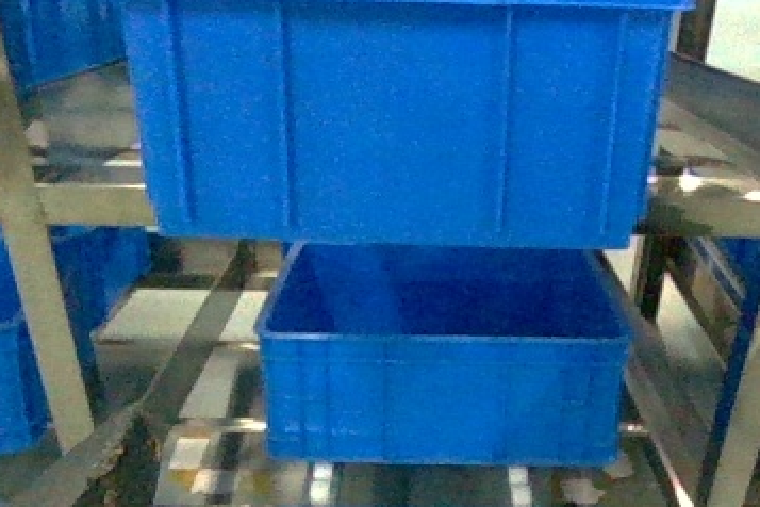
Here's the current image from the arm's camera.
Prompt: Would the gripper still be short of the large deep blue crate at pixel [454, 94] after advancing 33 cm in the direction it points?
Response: Yes.

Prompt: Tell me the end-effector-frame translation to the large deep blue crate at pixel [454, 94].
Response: 0.1 cm to the left, 12.0 cm down, 42.0 cm forward.

